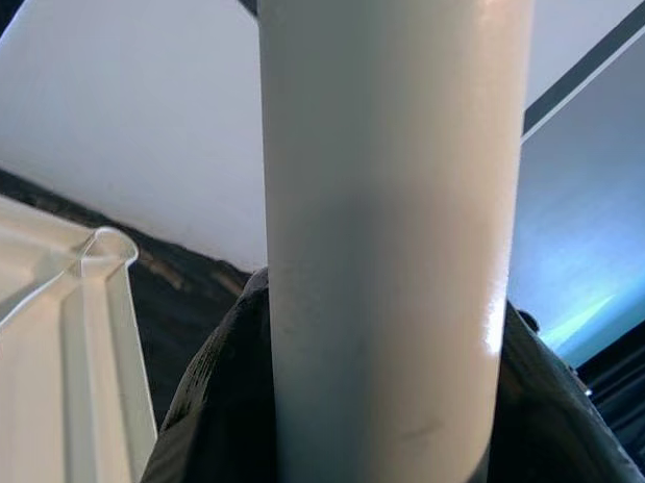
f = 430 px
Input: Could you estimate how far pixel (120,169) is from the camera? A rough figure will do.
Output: 62cm.
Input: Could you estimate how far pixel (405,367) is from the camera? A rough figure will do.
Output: 5cm.
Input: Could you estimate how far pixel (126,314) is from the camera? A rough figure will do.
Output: 43cm.
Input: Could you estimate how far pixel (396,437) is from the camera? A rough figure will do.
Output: 5cm.
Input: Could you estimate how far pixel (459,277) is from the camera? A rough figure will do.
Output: 5cm.
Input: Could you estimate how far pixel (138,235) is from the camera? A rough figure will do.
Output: 63cm.
